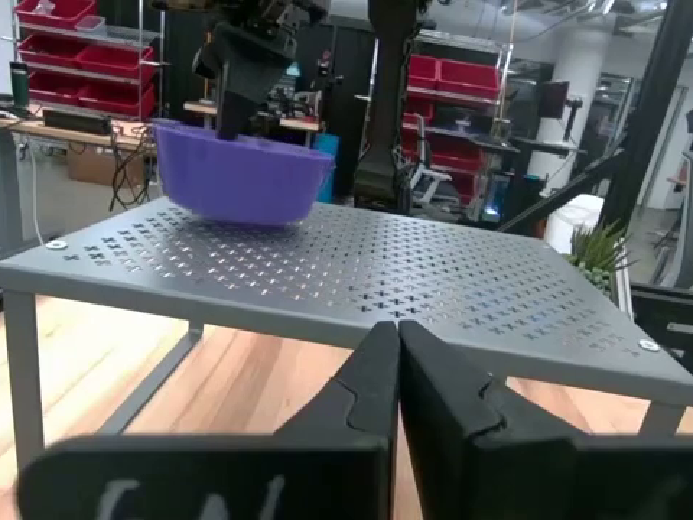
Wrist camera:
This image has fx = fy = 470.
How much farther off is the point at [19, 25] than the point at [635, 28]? 0.813 meters
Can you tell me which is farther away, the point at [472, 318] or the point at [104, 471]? the point at [472, 318]
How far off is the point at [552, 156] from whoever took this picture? 3.722 meters
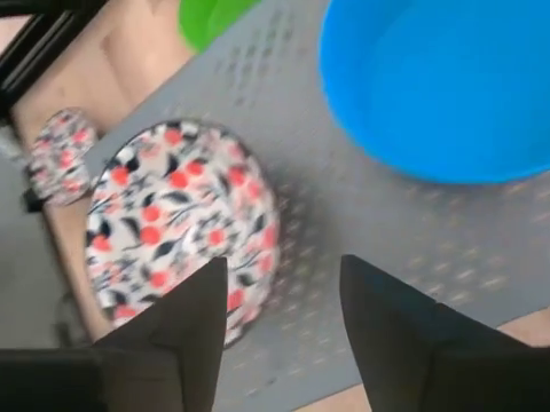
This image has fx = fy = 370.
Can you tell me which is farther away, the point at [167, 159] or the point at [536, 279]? the point at [167, 159]
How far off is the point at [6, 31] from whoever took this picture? 0.570 meters
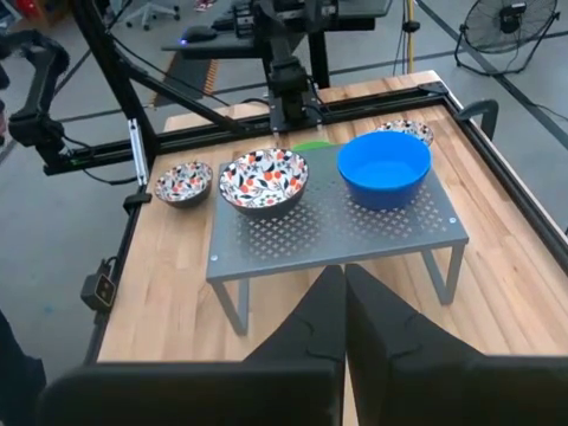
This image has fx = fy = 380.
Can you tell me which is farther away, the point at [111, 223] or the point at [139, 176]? the point at [111, 223]
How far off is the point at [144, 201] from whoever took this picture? 0.839 meters
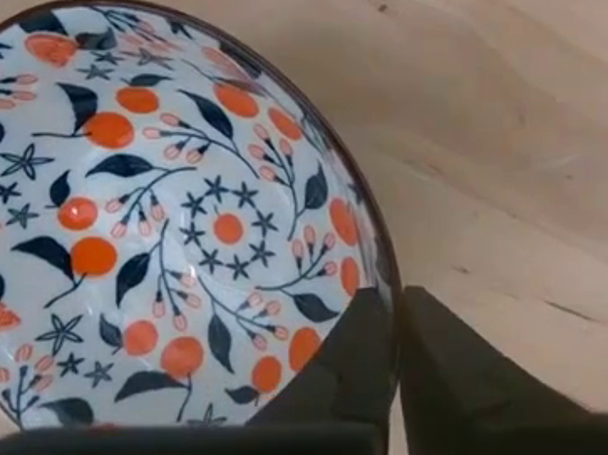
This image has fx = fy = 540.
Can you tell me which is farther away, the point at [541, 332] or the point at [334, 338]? the point at [541, 332]
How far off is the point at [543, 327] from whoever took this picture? 0.147 meters
